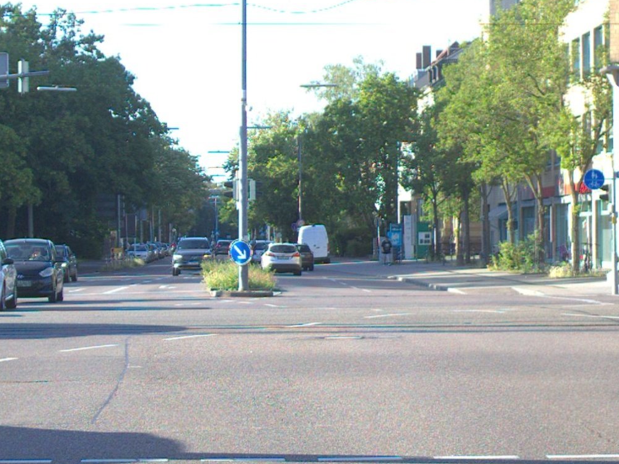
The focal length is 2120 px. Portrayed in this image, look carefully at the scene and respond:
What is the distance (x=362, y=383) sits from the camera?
1846 cm

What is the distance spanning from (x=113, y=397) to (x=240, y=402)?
1264 mm

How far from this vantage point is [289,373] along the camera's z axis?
64.5ft

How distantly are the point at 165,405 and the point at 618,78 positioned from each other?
6207cm

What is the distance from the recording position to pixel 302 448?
44.3 feet

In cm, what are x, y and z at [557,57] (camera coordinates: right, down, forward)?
(904, -629, 7744)

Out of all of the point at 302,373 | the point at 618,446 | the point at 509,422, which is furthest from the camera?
the point at 302,373

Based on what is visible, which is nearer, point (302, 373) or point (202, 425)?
point (202, 425)

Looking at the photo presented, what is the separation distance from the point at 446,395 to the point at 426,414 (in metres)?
1.59

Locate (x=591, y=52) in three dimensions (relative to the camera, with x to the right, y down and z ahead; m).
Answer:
(10.55, -6.69, 79.77)

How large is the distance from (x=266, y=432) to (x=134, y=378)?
196 inches

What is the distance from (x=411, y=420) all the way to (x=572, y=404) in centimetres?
180

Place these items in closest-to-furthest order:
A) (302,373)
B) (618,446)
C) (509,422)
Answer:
(618,446) < (509,422) < (302,373)

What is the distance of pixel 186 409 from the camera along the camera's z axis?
16149mm

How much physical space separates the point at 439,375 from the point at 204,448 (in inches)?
233

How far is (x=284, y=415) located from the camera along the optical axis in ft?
51.2

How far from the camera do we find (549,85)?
79.3m

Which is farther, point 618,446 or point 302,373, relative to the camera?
point 302,373

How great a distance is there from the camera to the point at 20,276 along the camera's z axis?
40793 millimetres

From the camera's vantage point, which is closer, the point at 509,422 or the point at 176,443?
the point at 176,443

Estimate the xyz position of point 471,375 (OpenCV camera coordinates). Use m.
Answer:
(1.44, 1.28, 18.96)

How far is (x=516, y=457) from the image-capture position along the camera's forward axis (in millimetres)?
13014

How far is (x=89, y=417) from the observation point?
15688mm
